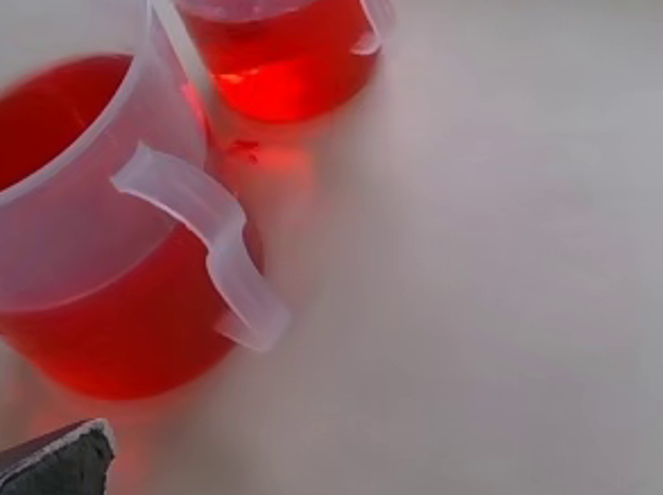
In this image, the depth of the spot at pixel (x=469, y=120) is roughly 29.9 centimeters.
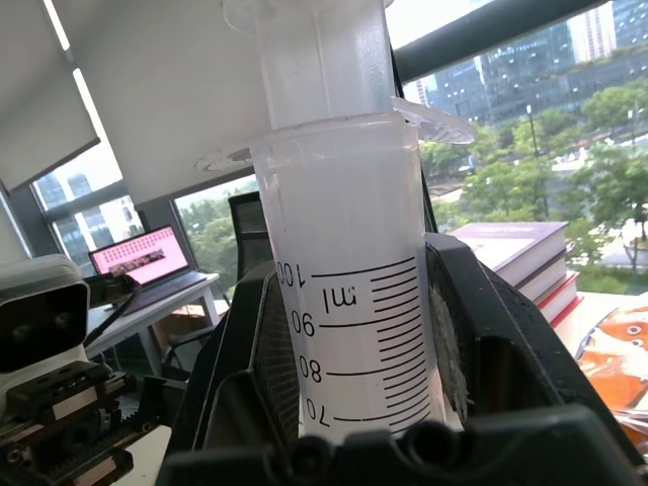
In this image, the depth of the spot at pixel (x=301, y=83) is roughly 7.7 centimeters.
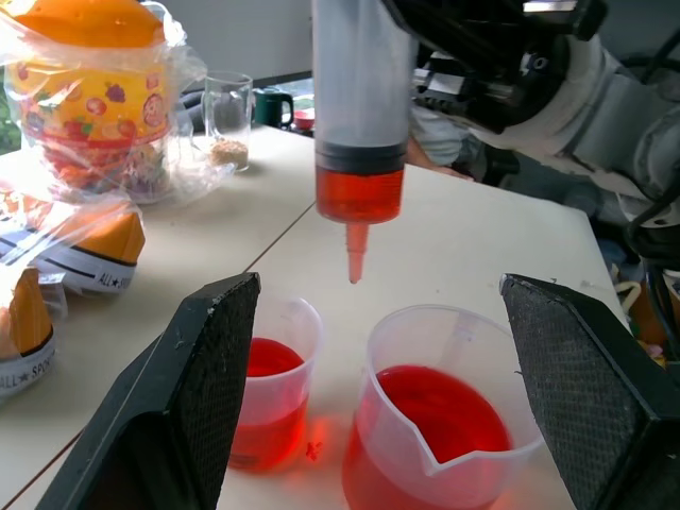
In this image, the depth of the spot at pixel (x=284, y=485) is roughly 24.9 centimeters.
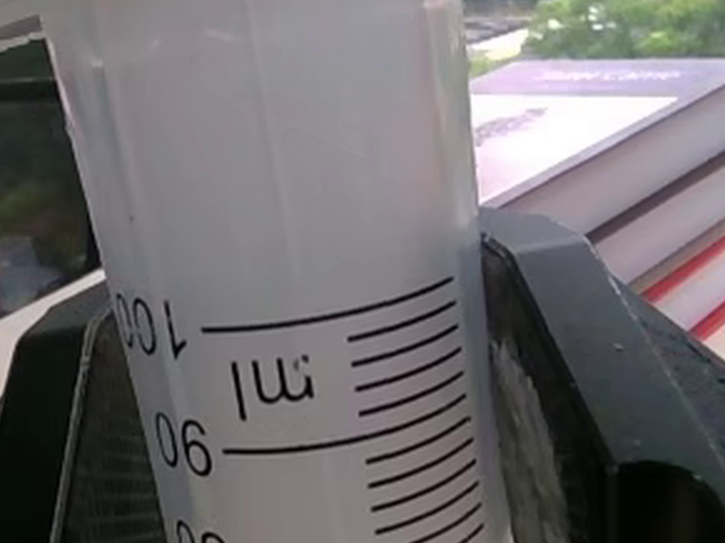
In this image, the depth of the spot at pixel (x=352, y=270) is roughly 7.8 centimeters.
